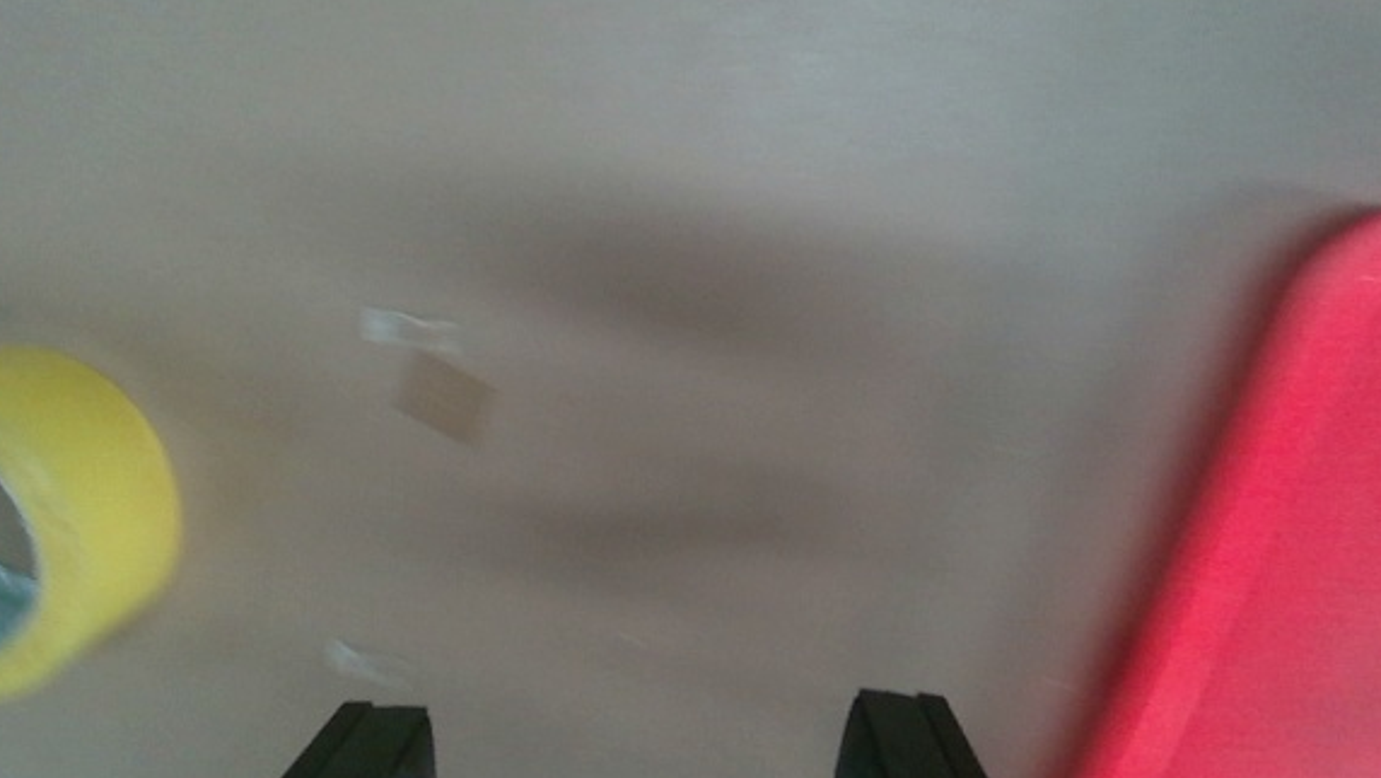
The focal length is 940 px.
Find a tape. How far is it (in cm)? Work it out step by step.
Position in the image: (73, 453)
Opposite edges: (53, 351), (53, 675)
Size in pixels = 675 - 351 = 324 px
True size ≈ 10.9 cm
Distance from the camera = focal length · true size / size in pixels = 940 · 10.9 / 324 = 31.6 cm
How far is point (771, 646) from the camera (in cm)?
33.4
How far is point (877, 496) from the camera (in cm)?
31.4
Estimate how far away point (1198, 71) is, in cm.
26.8
